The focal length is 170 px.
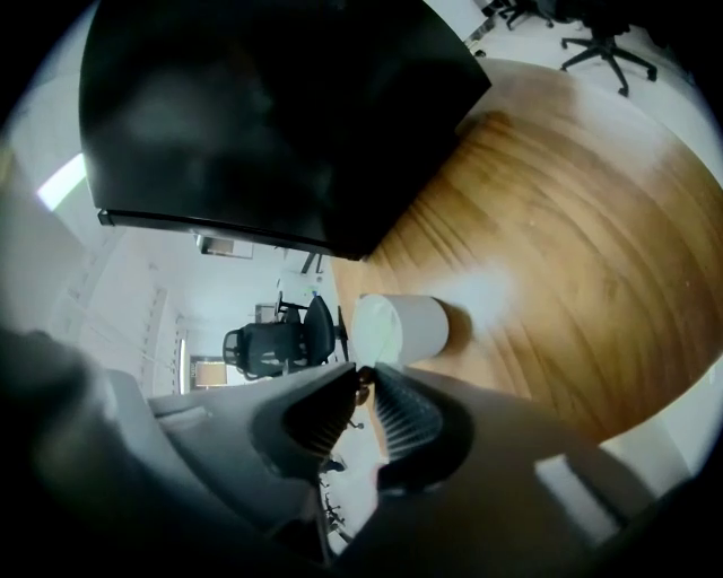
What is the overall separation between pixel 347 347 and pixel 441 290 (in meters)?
1.56

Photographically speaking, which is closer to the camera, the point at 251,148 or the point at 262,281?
the point at 251,148

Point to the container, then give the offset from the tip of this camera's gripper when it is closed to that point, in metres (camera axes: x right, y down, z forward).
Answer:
[407, 327], offset (0.045, -0.014, 0.041)

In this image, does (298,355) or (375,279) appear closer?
(375,279)

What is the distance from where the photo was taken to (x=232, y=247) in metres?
1.88

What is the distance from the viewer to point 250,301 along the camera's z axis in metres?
3.31

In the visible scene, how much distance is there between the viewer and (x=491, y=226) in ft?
0.53

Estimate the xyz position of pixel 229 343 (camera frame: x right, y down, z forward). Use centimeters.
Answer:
(-110.6, 49.3, 115.1)

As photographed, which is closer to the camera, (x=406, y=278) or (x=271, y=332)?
(x=406, y=278)

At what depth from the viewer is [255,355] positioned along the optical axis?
1243 mm

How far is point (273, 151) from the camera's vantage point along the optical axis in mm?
146

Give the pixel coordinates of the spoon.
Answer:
(362,383)

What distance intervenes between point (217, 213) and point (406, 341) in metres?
0.27

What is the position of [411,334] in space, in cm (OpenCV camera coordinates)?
(4.3, 4.6, 14.8)

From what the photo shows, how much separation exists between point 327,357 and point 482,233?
1265 mm

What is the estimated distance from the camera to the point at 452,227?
20.2 cm

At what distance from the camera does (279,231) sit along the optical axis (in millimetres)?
235

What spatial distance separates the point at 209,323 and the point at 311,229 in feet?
17.74

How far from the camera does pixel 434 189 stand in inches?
8.92
